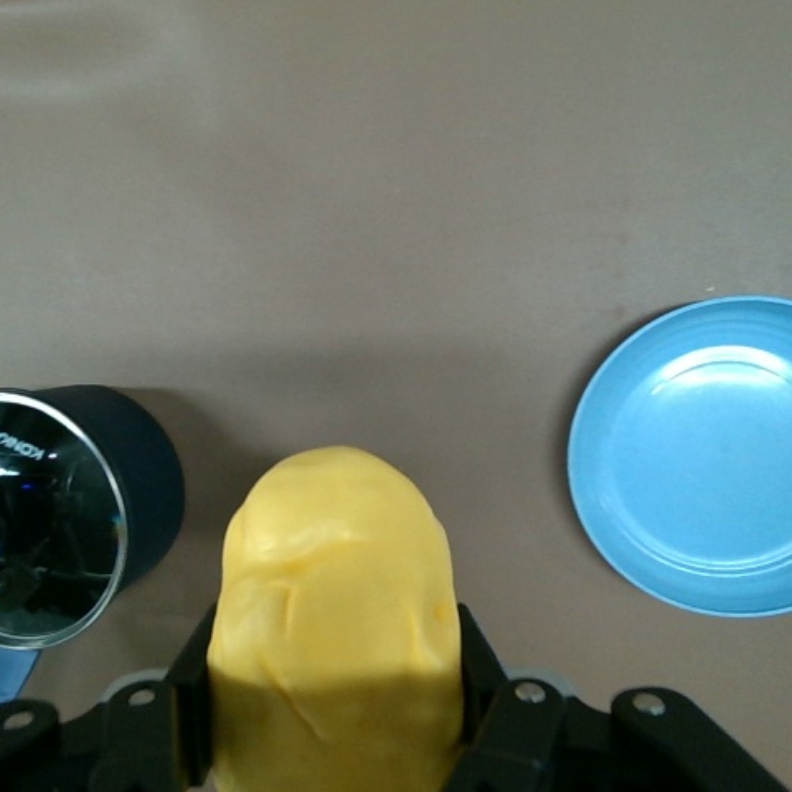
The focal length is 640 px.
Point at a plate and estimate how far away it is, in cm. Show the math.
Position in the image: (736, 466)
Edge pixels: (737, 297), (737, 614)
Span in the image = 614 - 297 = 317 px
Physical span: about 19.6 cm
Distance = focal length * physical span / span in the image = 640 * 19.6 / 317 = 39.6 cm
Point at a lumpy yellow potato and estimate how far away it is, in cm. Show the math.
Position in the image: (334, 652)
Edge pixels: (215, 619), (457, 619)
Span in the image = 457 - 215 = 242 px
Physical span: about 4.9 cm
Distance = focal length * physical span / span in the image = 640 * 4.9 / 242 = 13.0 cm
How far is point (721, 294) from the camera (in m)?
0.393
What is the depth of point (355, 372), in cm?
44.3
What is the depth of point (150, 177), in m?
0.455
